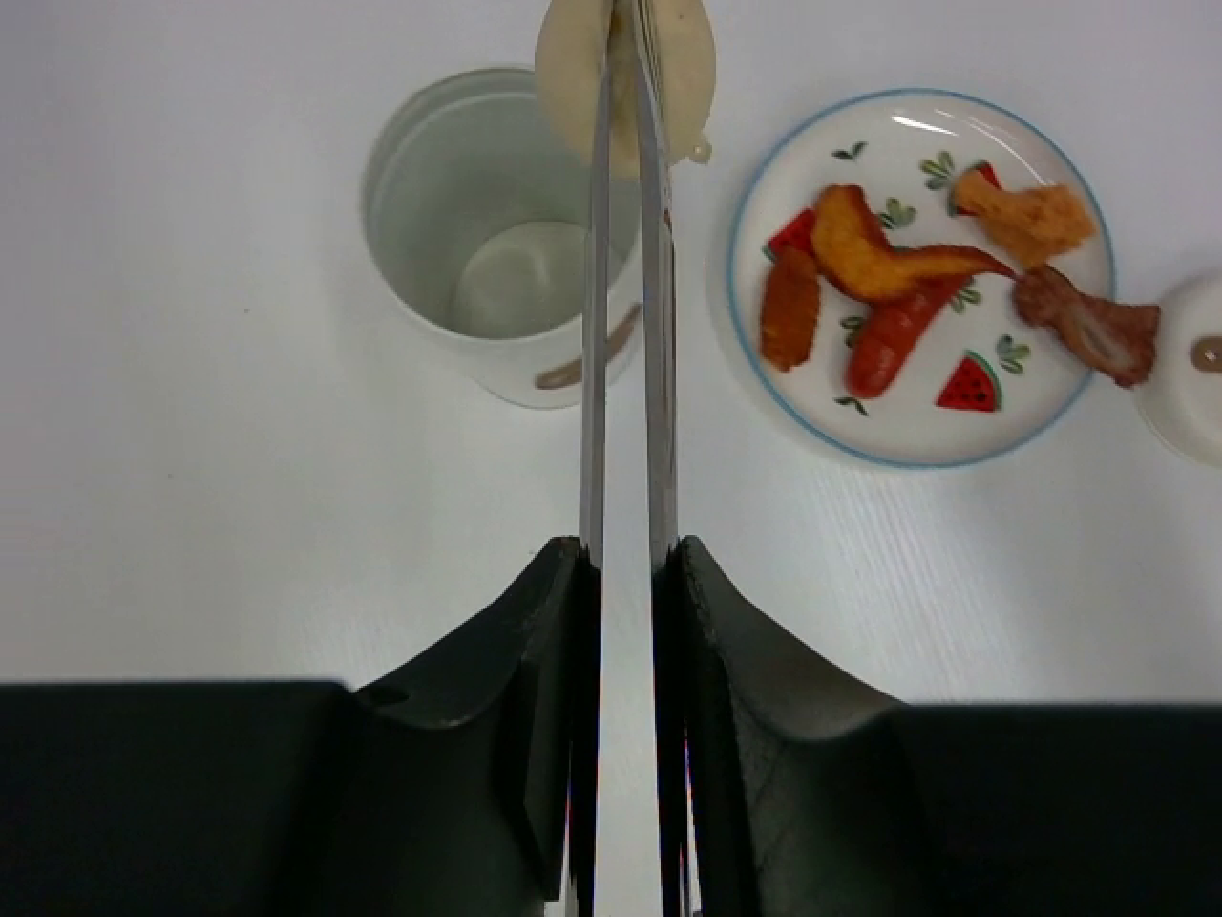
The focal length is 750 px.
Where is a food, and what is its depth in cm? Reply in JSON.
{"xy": [898, 335], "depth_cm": 37.6}
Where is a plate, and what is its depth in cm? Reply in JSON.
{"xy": [869, 423], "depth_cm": 39.9}
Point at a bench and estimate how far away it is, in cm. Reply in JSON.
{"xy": [231, 497], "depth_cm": 40.7}
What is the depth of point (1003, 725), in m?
0.032
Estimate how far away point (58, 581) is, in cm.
40.3
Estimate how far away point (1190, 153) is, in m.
0.416
